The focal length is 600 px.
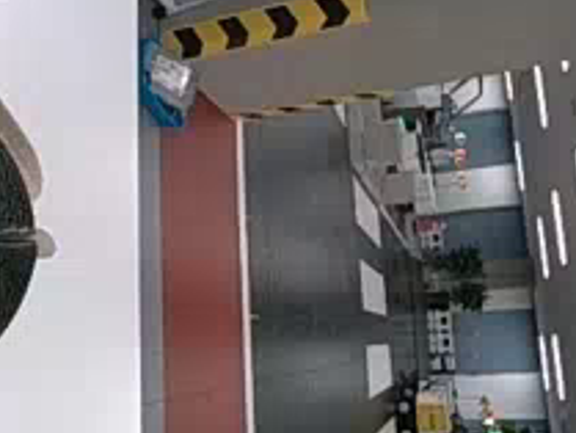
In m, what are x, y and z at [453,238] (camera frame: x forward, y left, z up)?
(12.975, -3.455, -0.477)

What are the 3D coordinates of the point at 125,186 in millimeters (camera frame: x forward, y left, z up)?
(417, 116, 21)

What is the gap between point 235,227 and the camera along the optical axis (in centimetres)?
298.3

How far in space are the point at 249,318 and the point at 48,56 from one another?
9.113 feet

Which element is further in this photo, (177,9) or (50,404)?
(177,9)

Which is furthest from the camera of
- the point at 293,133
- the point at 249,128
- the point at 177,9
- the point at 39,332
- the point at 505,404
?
the point at 505,404

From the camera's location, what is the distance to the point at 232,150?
3.079 metres

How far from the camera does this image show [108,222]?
0.391m

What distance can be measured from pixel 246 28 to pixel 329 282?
10.003 ft

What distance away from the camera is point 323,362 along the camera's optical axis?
4528 mm

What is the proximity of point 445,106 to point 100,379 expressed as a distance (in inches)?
429.90

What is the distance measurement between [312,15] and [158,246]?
1.002 metres

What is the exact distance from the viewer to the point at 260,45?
2.330m

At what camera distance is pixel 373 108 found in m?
7.508

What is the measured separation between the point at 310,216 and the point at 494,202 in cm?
895.3

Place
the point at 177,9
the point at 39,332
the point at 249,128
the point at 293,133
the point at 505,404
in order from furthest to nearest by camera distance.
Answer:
the point at 505,404 → the point at 293,133 → the point at 249,128 → the point at 177,9 → the point at 39,332

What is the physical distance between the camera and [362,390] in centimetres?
592.2

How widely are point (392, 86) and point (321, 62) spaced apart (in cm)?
44.1

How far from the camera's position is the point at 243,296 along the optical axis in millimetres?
2995

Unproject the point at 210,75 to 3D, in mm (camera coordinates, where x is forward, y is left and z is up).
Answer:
(2553, 335, 598)

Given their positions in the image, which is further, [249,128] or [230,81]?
[249,128]

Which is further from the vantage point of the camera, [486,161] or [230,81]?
[486,161]

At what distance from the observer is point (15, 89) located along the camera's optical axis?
319mm
